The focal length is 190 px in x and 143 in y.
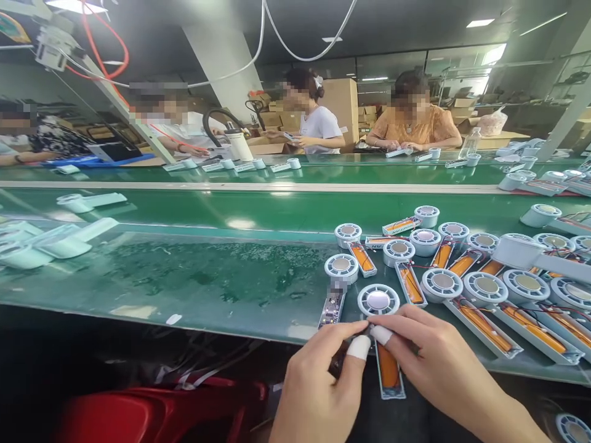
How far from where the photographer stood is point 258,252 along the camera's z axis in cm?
50.5

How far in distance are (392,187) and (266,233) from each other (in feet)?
2.149

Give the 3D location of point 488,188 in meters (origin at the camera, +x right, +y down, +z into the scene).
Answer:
(0.693, -0.163, 0.547)

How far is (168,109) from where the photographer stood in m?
1.878

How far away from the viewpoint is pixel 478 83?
18.088 ft

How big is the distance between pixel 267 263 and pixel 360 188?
83.3 cm

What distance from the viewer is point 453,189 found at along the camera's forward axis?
25.67 inches

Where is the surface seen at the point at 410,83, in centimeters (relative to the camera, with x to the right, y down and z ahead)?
(49.9, -81.8, 75.9)

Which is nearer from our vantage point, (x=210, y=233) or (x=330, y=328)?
(x=330, y=328)

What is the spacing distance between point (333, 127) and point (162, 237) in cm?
123.8

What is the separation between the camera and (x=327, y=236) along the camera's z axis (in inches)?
19.07

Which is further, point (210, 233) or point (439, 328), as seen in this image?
point (210, 233)

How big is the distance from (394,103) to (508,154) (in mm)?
686

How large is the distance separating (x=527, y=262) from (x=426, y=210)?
0.242 m

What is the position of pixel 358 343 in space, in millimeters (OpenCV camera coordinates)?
(63, 165, 189)

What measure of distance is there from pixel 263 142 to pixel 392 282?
2198 mm

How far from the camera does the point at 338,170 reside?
5.299ft

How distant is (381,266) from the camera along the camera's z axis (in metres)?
0.374

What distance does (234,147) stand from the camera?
4.417 feet

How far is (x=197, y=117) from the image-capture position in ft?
6.441
